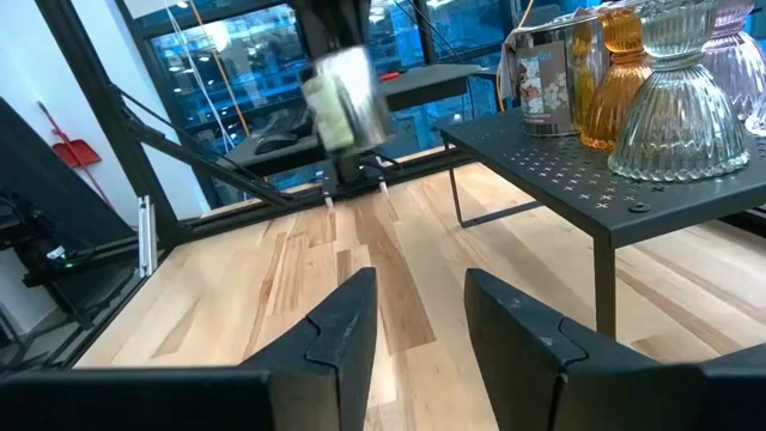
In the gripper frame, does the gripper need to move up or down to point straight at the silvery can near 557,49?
Up
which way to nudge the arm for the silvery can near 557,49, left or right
Right
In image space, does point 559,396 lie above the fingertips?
No
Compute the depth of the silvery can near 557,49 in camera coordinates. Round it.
0.30 m
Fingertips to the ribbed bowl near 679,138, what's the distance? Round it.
0.18 m
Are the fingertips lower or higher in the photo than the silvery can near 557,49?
Lower
